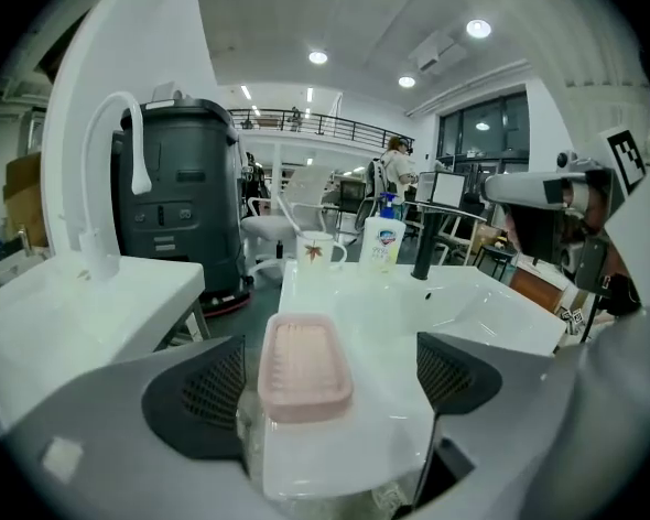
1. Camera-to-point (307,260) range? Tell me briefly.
The distance between the lens and point (307,260) is 32.3 centimetres.
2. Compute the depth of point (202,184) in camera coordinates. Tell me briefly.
Point (202,184) is at a depth of 57.1 centimetres.
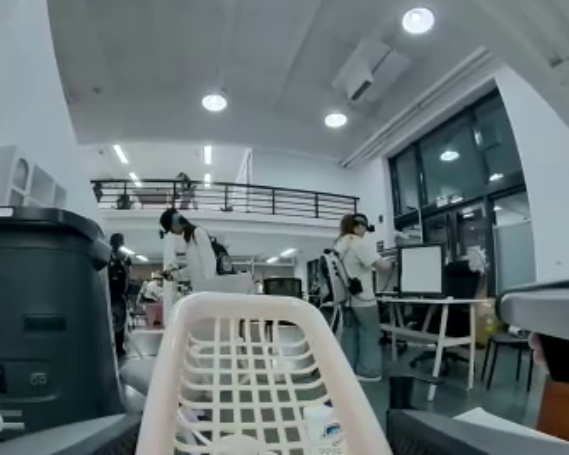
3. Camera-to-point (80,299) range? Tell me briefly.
The distance between the lens and point (80,299) is 59.4 centimetres.
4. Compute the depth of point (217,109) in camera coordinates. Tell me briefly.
Point (217,109) is at a depth of 545.3 centimetres.
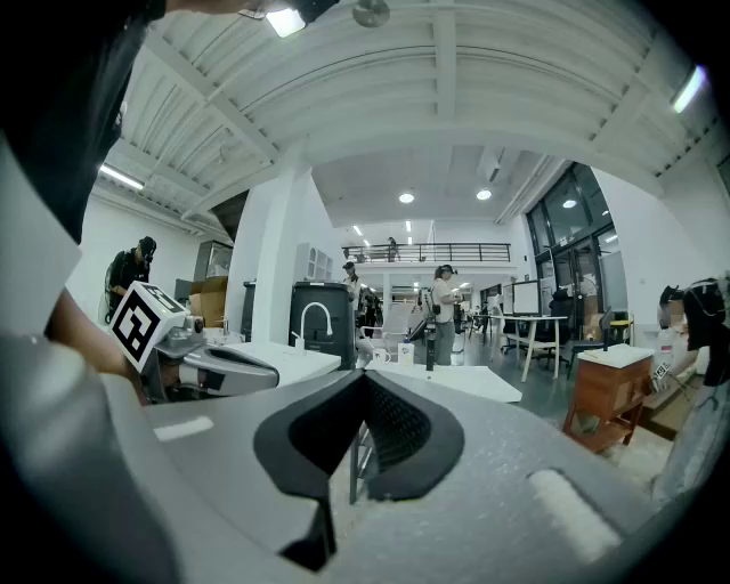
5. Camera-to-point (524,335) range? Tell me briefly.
The distance between the lens and point (524,335) is 202.9 centimetres.
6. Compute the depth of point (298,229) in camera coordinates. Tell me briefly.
Point (298,229) is at a depth of 153.2 centimetres.
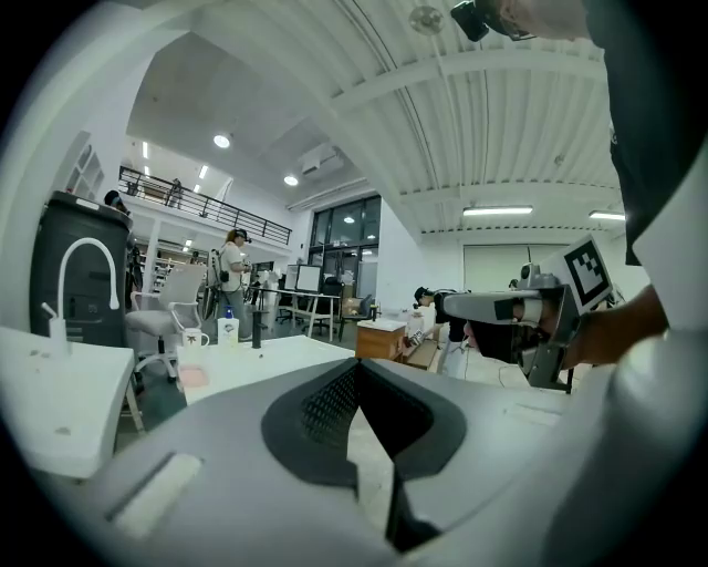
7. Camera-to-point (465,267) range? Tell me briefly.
The distance between the lens and point (465,267) is 380.2 centimetres.
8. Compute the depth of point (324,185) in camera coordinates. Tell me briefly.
Point (324,185) is at a depth of 577.6 centimetres.
